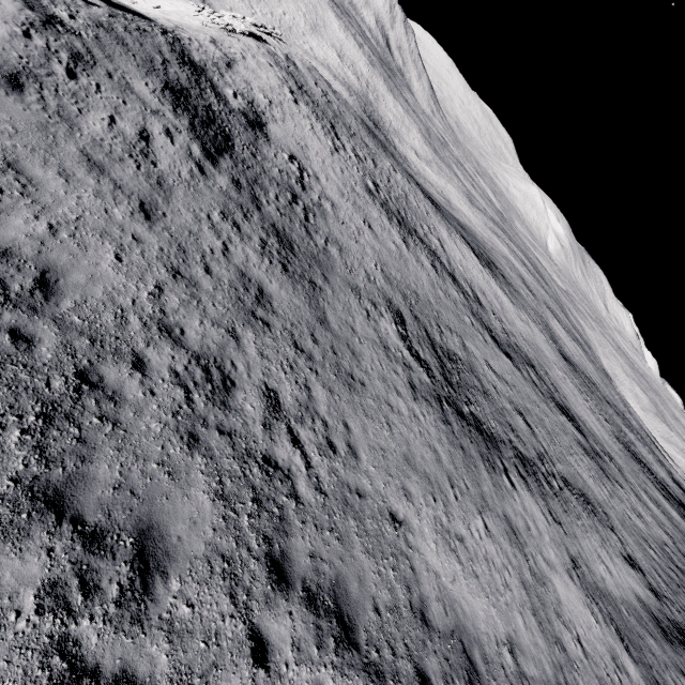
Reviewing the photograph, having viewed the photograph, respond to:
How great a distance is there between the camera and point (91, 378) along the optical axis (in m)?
6.60

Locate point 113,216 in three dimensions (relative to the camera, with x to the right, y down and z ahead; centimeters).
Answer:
(-615, -339, 922)

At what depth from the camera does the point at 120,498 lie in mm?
5754

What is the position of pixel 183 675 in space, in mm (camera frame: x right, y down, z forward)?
(-2328, 4882, 5016)

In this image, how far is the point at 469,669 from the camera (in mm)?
8336

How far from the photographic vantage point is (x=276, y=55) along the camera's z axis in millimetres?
30969

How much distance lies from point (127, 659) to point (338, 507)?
4790mm

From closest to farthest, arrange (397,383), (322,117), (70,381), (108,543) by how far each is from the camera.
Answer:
(108,543)
(70,381)
(397,383)
(322,117)

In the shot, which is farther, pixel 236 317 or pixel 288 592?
pixel 236 317

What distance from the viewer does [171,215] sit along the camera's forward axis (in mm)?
10789

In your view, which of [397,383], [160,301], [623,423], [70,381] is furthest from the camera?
[623,423]

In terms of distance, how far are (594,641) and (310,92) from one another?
132ft

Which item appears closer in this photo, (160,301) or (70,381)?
(70,381)

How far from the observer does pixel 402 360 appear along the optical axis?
15.6 m

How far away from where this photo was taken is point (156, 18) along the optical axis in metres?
21.3

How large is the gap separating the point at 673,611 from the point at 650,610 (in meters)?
3.34

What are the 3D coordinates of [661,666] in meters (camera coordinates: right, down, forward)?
(13.31, 13.49, 14.27)

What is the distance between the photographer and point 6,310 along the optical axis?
634cm

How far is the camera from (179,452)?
6855mm

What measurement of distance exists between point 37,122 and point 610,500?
3486 cm

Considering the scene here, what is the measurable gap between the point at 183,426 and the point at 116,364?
188 cm

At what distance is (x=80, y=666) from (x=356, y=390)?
8.88m

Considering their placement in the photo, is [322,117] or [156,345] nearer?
[156,345]
